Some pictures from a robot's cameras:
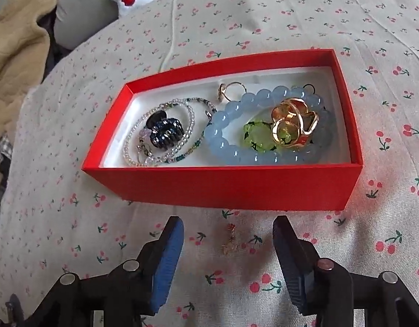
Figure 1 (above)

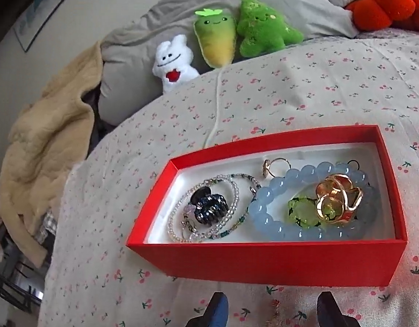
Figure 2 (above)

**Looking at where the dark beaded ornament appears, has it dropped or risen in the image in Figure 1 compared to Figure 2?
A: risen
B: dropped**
A

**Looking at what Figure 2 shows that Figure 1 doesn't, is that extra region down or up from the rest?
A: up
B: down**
A

